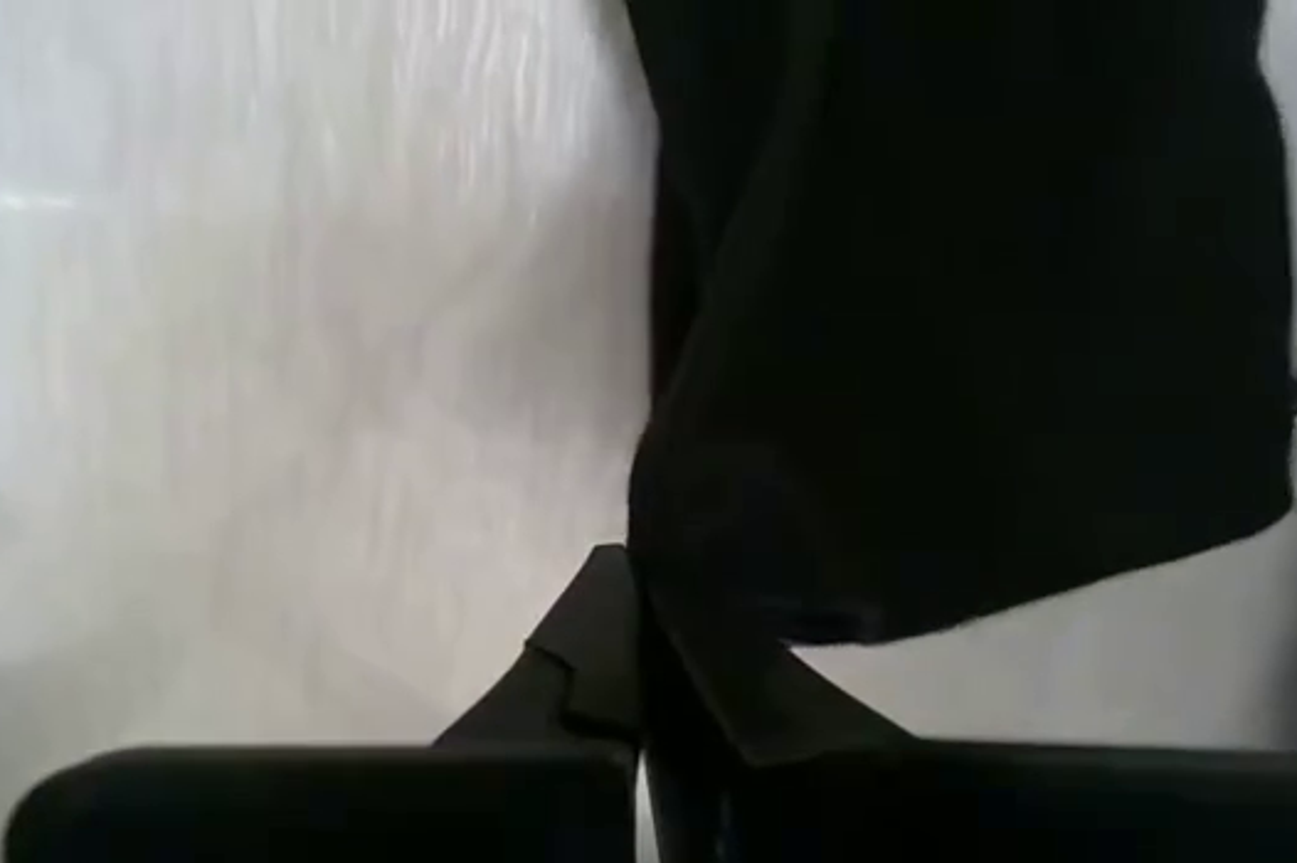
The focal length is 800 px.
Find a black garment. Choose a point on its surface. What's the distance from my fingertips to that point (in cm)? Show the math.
Where the fingertips would meet: at (620, 582), depth ≈ 10.9 cm
Black garment: at (970, 422), depth ≈ 19.0 cm
Forward = object depth − fingertip depth = 19.0 − 10.9 = 8.1 cm
Right of the fingertips ≈ 9.2 cm
Down from the fingertips ≈ -2.4 cm
Straight-line distance = √(forward² + right² + down²) = √(8.1² + 9.2² + (-2.4)²) = 12.5 cm
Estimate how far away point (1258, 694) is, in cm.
22.0
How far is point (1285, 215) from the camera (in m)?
0.183
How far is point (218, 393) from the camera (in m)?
0.189
